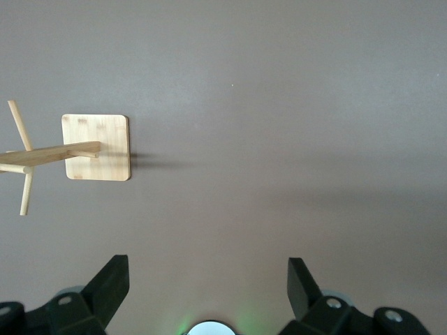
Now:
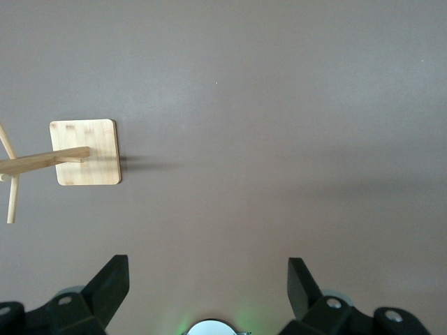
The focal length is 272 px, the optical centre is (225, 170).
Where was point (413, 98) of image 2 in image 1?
[427, 111]
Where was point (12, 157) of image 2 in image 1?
[28, 148]
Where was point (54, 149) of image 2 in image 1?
[65, 142]
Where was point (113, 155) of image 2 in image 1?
[124, 151]
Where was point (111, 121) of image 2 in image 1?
[124, 117]
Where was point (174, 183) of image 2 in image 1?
[183, 182]
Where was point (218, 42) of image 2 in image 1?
[237, 44]
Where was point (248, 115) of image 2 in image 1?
[261, 119]
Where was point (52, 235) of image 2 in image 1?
[56, 228]
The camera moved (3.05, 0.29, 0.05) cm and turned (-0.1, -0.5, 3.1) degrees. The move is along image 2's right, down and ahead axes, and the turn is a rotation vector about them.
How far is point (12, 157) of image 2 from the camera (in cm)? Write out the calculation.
Match in image 1: (28, 148)
Lens distortion: small
With the camera's turn undone = (28, 148) rotated by (0.1, 0.5, -3.1) degrees = (31, 158)
Parallax in x = 31 − 12 = 19 px
Pixels from centre = 31 − 225 = -194 px
Depth = (focal length × move right − pixels from centre × move ahead) / parallax = (272 × 3.05 − (-194) × 0.05) / 19 = (829.6 − (-9.7)) / 19 = 839.3 / 19 = 44.2 cm
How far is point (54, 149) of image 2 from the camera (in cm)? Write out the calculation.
Match in image 1: (65, 142)
Lens distortion: small
With the camera's turn undone = (65, 142) rotated by (0.1, 0.5, -3.1) degrees = (67, 150)
Parallax in x = 67 − 54 = 13 px
Pixels from centre = 67 − 225 = -158 px
Depth = (focal length × move right − pixels from centre × move ahead) / parallax = (272 × 3.05 − (-158) × 0.05) / 13 = (829.6 − (-7.9)) / 13 = 837.5 / 13 = 64.4 cm
